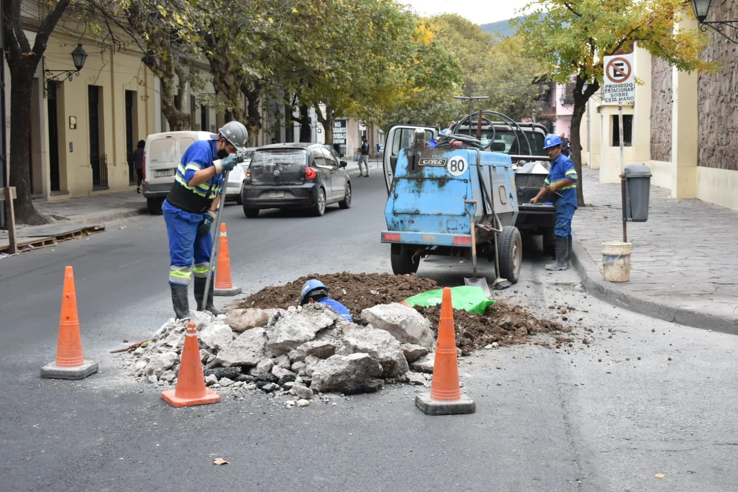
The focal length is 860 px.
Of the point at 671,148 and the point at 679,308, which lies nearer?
the point at 679,308

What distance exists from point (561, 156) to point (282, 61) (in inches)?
691

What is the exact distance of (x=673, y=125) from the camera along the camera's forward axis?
2406 cm

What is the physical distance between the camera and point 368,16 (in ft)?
104

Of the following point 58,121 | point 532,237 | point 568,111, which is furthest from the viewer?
point 568,111

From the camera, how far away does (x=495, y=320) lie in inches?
309

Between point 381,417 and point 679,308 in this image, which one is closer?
point 381,417

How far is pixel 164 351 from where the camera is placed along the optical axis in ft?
21.6

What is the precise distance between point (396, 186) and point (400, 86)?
3210cm

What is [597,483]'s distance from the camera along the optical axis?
14.3ft

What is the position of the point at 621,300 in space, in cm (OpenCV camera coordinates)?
(274, 59, 928)

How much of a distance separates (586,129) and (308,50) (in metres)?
39.3

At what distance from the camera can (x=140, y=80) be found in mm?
26766

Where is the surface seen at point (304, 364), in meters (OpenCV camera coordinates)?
(-0.46, 0.85, 6.12)

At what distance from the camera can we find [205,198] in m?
7.93

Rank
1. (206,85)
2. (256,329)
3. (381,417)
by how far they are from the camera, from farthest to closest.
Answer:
(206,85)
(256,329)
(381,417)

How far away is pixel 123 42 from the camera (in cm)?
2044

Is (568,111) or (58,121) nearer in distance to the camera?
(58,121)

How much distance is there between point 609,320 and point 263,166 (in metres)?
12.5

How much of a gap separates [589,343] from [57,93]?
2087cm

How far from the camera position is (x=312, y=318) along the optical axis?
6.33 m

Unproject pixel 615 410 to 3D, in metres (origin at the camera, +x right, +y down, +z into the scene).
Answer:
(1.61, 1.08, 5.60)

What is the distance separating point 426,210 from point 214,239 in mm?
3007
